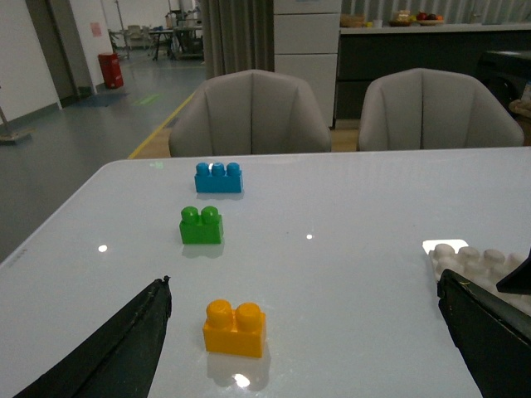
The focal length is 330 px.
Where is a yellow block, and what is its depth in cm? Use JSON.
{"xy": [233, 332], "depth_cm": 35.0}
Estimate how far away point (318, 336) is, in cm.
38.7
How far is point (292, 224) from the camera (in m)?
0.595
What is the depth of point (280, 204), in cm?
65.9
